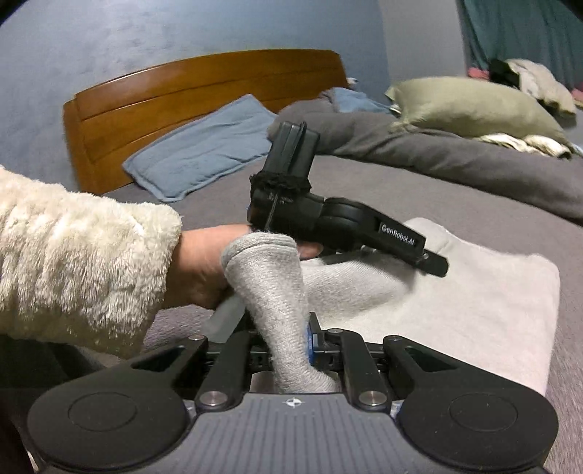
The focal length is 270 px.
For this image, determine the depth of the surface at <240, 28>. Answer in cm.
124.9 centimeters.
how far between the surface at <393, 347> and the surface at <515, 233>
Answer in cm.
53.9 centimeters.
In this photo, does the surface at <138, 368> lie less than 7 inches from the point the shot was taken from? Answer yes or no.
Yes.
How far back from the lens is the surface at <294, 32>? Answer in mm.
1481 millimeters.
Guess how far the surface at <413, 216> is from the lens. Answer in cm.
53.8 centimeters.
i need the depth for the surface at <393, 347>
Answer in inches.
3.3 inches.
